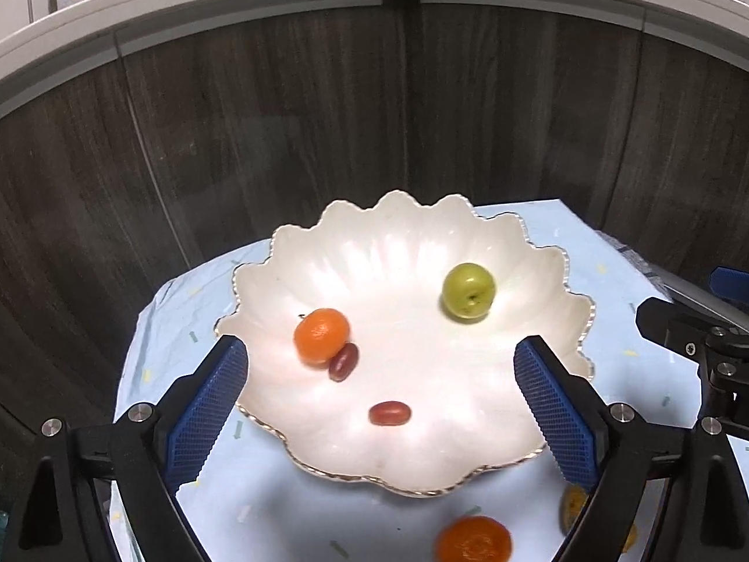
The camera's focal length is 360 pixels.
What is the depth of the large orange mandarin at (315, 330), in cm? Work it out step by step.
Real span: about 3.7 cm
Edge pixels: (303, 318), (337, 352)
Apparent span = sqrt((337 - 303)^2 + (352 - 318)^2) = 48 px
Distance from the camera = focal length * real span / apparent span = 360 * 3.7 / 48 = 27.8 cm
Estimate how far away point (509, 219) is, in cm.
32.7
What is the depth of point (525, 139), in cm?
48.4
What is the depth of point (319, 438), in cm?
21.6
